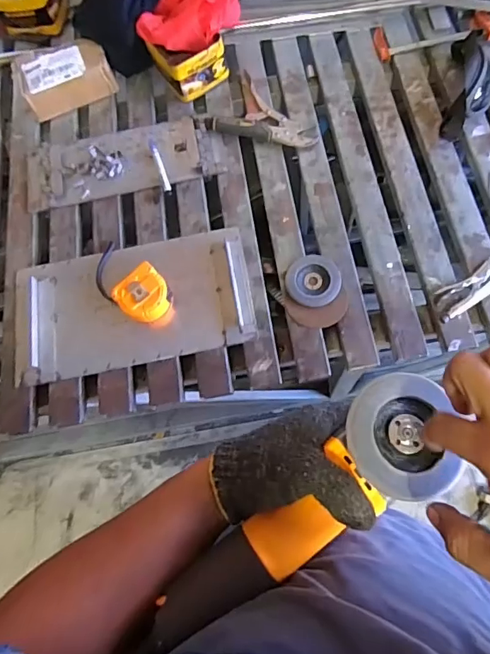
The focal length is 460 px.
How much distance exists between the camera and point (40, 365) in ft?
2.454

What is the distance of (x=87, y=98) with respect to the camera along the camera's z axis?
862mm

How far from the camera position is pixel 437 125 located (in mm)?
788

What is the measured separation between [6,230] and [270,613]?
75.0cm

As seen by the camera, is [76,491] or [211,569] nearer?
[211,569]

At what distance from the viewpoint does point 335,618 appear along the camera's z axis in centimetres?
32.4

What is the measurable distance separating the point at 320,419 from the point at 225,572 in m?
0.141

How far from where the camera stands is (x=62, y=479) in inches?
61.48

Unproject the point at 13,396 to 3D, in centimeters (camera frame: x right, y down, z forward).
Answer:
(-35.1, 10.1, 74.6)

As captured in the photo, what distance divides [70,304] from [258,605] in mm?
576

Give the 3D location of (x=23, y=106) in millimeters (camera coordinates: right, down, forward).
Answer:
(-423, -425, 880)

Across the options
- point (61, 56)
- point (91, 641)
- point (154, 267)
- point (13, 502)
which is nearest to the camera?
point (91, 641)

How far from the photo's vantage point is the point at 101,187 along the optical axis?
829 mm

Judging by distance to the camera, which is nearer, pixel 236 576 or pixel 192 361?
pixel 236 576

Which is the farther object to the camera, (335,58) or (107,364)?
(335,58)

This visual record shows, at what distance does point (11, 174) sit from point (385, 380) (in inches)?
31.47

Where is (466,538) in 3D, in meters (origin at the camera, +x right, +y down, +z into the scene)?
(0.135, 0.126, 0.284)

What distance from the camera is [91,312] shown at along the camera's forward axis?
776 mm

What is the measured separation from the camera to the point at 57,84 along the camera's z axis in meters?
0.822

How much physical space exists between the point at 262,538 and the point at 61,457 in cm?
138.2

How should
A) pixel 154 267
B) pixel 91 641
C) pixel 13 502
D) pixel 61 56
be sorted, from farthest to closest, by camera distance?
pixel 13 502
pixel 61 56
pixel 154 267
pixel 91 641

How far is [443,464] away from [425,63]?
2.668 ft

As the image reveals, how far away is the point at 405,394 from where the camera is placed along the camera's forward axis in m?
0.369
